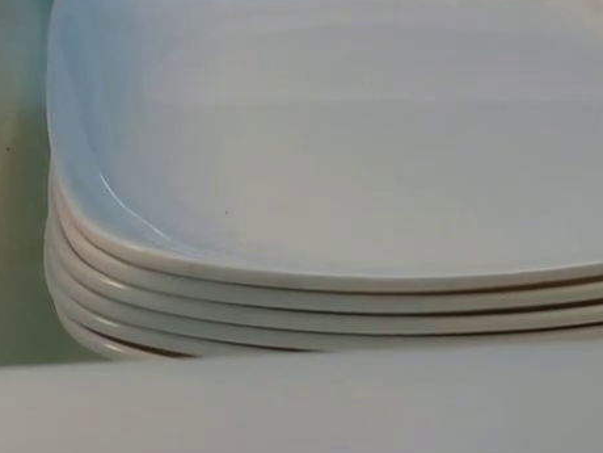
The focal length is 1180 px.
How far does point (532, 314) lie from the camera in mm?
301

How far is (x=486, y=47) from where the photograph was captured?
0.436m

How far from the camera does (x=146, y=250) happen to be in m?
0.296

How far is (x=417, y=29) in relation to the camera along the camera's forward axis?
0.450 metres

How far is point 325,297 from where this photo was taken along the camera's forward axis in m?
0.295

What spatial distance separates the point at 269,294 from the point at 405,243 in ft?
0.174

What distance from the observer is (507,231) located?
0.334m

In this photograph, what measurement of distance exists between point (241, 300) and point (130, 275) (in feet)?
0.094

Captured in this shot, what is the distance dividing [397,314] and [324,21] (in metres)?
0.185

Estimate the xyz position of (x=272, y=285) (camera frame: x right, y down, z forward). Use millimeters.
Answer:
(-7, 15, 293)

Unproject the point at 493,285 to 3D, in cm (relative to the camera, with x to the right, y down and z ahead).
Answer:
(4.8, 1.5, 29.6)

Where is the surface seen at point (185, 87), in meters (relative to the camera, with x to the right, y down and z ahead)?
(-0.040, -0.047, 0.413)

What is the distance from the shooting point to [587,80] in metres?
0.413

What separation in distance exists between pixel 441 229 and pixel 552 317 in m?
0.049

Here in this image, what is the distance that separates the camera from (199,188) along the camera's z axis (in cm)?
35.7

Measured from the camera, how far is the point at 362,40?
1.453 feet
